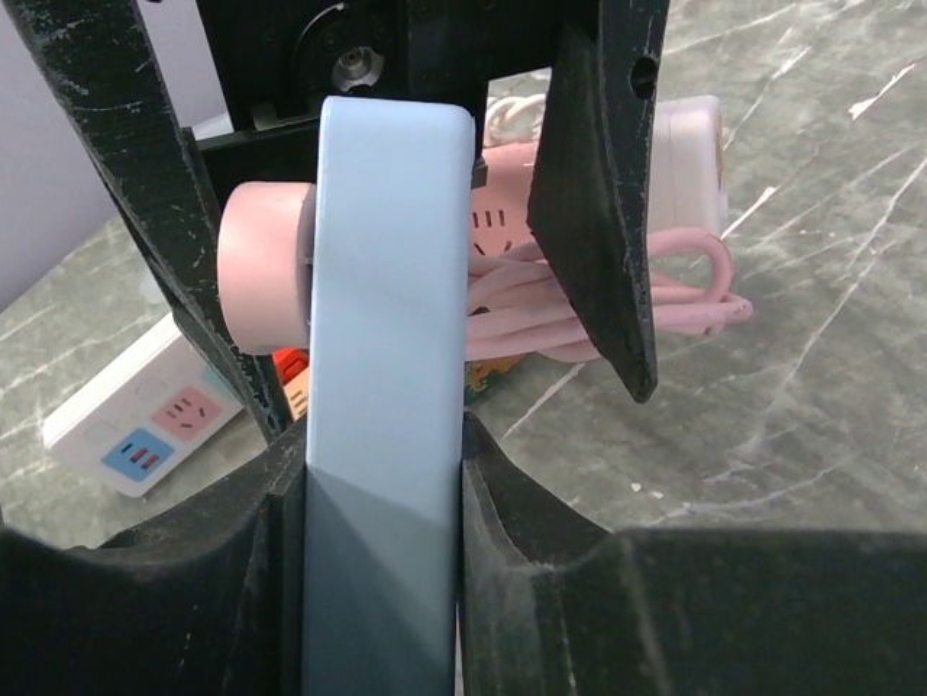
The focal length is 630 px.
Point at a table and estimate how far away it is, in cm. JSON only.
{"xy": [892, 261], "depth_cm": 31.0}
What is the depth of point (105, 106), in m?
0.121
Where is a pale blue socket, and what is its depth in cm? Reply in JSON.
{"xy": [391, 363], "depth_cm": 10.8}
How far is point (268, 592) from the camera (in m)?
0.089
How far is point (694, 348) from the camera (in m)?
0.329
